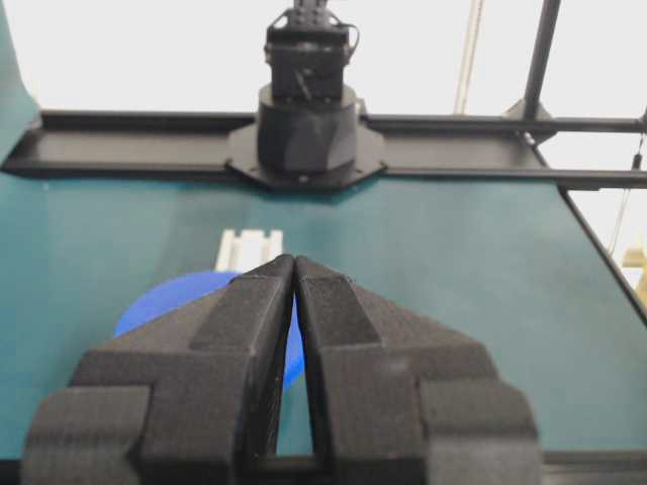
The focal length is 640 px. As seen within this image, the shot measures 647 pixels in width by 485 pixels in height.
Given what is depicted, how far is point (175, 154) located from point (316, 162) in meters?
0.196

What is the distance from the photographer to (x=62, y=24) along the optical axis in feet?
3.426

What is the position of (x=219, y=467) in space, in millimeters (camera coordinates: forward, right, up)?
(74, -11, -27)

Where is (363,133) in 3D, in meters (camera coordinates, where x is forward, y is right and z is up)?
(0.862, 0.069, 0.140)

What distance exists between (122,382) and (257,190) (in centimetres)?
66.0

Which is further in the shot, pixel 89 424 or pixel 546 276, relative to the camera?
pixel 546 276

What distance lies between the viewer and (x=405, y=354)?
0.299 ft

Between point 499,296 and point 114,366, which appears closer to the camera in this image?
point 114,366

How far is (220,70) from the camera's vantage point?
1119mm

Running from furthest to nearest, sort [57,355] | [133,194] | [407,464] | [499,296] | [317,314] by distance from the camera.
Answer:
[133,194] → [499,296] → [57,355] → [317,314] → [407,464]

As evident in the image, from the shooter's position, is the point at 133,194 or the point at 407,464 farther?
the point at 133,194

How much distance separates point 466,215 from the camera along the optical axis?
2.298 feet

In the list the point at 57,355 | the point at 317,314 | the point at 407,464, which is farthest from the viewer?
the point at 57,355

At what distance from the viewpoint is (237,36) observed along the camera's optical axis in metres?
1.089

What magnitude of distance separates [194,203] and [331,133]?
17.4 centimetres

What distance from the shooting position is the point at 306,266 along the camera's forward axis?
148 mm

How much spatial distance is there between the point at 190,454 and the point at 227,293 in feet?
0.175

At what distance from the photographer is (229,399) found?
0.273 feet

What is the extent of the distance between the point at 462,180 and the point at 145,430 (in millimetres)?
735

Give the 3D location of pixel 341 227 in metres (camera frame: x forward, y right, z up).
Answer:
(0.673, 0.031, 0.011)

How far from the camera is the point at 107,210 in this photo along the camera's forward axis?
27.32 inches

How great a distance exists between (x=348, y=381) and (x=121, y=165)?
2.383 feet

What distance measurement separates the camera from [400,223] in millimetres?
682
